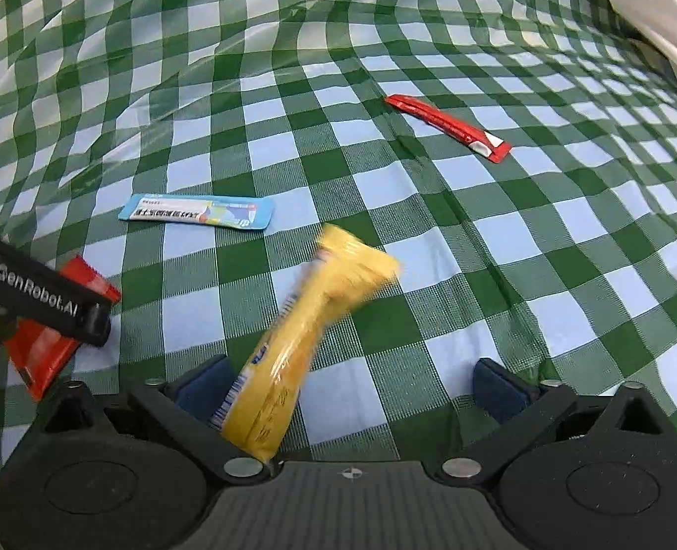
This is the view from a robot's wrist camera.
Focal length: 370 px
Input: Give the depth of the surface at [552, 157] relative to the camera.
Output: 22.5 cm.
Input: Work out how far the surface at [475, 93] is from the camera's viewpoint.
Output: 27.7 cm.
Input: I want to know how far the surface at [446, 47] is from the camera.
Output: 33.8 cm.
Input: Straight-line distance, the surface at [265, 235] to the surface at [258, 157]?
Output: 6.8 cm.
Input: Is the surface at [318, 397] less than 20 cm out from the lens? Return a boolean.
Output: True
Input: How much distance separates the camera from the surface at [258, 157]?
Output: 23.2 cm.
